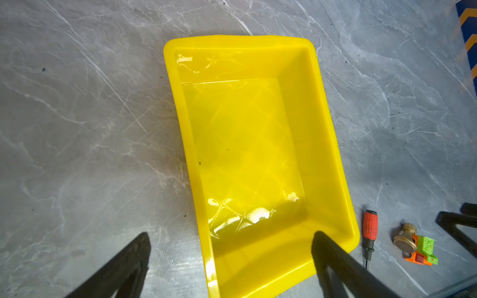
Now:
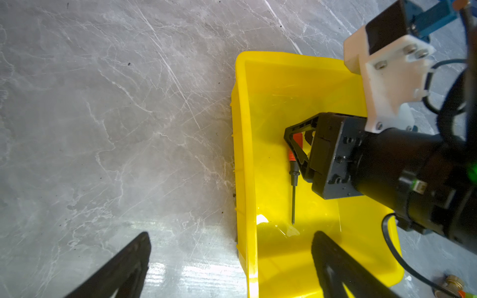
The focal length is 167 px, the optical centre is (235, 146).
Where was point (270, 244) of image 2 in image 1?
[238, 236]
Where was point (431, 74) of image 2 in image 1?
moved
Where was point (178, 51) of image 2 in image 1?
[105, 46]
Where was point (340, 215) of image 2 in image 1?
[305, 192]
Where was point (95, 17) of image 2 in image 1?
out of view
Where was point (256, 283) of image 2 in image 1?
[215, 284]
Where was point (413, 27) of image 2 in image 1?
moved
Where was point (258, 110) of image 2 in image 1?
[210, 101]
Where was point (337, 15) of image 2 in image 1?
out of view
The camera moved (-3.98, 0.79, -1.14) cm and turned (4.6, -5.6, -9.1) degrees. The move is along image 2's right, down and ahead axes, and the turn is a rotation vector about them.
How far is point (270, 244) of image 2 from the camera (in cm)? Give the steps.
Same point in image 1: (238, 236)
Lens distortion: small, but non-square pixels can throw off triangulation
Depth by eye ≈ 22.9 cm
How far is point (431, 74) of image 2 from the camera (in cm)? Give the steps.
Same point in image 1: it moved, so can't triangulate
Depth by eye ≈ 11.8 cm
